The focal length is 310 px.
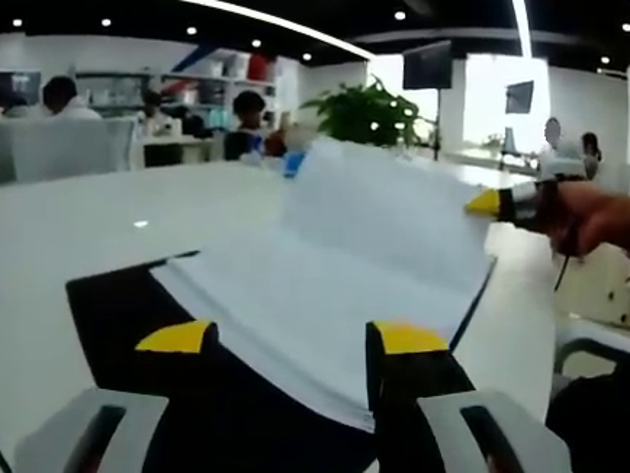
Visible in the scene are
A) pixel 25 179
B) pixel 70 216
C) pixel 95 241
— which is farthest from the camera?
pixel 25 179

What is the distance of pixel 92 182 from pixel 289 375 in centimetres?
86.2

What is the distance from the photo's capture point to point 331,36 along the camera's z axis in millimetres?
4813

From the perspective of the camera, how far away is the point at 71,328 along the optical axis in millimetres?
194

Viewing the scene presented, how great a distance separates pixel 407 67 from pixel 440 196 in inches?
86.55

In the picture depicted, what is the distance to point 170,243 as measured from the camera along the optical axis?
0.392 m

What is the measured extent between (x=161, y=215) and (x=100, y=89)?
468.3 cm

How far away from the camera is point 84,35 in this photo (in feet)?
9.627

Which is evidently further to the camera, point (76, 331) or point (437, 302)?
point (437, 302)

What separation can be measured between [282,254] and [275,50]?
21.196 ft

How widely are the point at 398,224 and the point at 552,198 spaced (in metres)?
0.211

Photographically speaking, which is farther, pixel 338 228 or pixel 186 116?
pixel 186 116

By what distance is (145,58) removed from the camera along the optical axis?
3.902 m

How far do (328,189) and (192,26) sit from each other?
18.179 feet

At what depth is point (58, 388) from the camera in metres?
0.135

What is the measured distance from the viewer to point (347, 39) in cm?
500.3

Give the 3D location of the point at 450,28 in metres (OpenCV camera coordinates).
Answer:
(2.396, -3.357, 3.927)

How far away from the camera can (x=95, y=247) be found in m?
0.343

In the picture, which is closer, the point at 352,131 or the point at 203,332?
the point at 203,332

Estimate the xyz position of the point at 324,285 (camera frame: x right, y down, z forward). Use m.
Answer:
(0.010, 0.051, 0.322)

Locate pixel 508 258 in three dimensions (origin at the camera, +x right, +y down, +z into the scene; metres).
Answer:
(0.304, 0.045, 0.414)

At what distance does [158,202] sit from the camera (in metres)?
0.577

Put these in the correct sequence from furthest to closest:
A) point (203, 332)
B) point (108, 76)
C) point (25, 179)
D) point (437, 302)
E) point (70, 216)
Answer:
point (108, 76)
point (25, 179)
point (70, 216)
point (437, 302)
point (203, 332)
